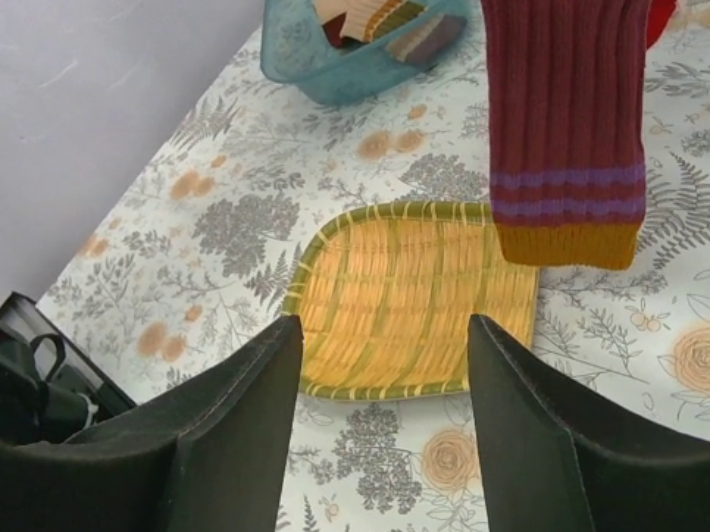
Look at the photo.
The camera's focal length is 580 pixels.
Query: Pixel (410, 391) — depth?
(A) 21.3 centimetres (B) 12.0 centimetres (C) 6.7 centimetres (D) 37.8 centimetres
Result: (D)
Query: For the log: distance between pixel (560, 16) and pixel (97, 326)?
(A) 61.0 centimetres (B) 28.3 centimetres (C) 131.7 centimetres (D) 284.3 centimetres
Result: (A)
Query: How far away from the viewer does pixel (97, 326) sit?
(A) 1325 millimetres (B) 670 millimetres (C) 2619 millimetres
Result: (B)
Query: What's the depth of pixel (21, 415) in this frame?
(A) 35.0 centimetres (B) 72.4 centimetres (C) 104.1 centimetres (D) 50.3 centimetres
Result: (D)
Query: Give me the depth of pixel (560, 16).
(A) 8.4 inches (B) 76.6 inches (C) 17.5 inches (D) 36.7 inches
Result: (A)
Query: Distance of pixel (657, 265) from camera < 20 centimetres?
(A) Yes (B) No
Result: (B)
